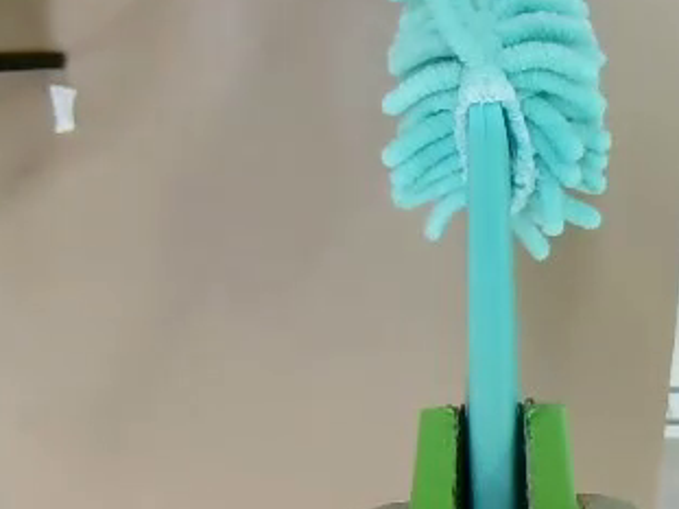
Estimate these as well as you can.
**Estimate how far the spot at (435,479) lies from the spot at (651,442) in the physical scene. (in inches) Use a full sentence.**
Measured point to point, the spot at (651,442) and the spot at (435,479) are 15.6 in apart.

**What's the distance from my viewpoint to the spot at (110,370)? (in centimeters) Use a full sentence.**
The range from the camera to the spot at (110,370) is 54.2 cm.

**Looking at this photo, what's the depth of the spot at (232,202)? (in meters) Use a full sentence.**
In this image, the depth of the spot at (232,202) is roughly 0.494 m.

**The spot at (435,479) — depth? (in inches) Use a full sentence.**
From the viewpoint of this photo, the spot at (435,479) is 5.4 in away.

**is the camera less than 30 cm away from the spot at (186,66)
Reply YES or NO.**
NO

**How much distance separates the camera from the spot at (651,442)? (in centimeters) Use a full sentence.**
The camera sees the spot at (651,442) at a depth of 47.8 cm.

